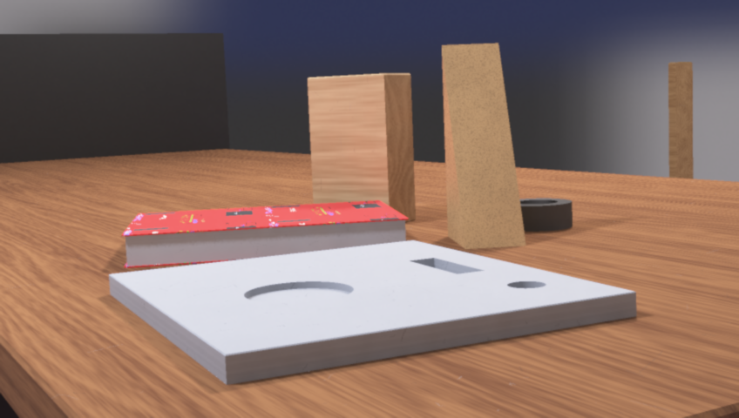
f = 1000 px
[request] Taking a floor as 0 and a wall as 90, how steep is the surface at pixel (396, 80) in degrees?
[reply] approximately 90 deg
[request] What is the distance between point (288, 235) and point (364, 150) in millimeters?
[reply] approximately 164 millimetres
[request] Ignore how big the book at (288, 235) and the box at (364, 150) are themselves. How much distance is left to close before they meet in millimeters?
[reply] approximately 4 millimetres
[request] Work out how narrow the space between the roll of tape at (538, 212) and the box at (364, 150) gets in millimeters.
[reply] approximately 87 millimetres
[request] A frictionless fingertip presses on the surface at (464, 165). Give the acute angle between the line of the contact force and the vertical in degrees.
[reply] approximately 65 deg
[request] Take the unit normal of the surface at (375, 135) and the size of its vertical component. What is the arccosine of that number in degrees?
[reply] approximately 90 deg
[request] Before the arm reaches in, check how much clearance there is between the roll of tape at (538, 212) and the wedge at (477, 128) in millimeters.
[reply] approximately 14 millimetres
